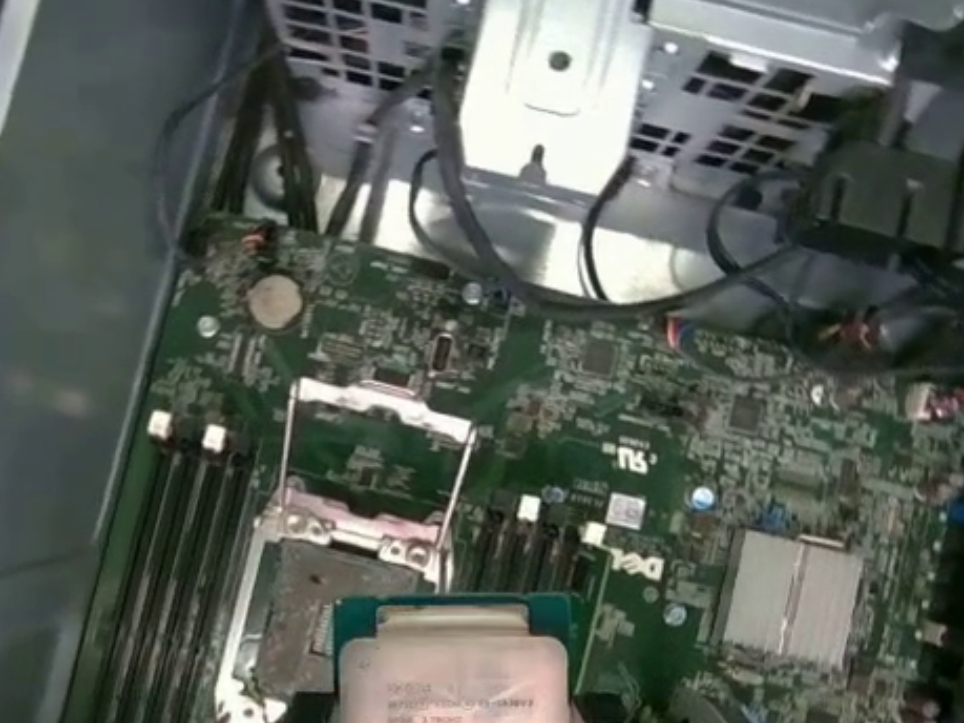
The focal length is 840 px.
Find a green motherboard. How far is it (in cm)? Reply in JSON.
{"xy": [742, 532], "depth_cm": 30.0}
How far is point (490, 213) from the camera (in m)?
0.331
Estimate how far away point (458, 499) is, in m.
0.310
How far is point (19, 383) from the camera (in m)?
0.223
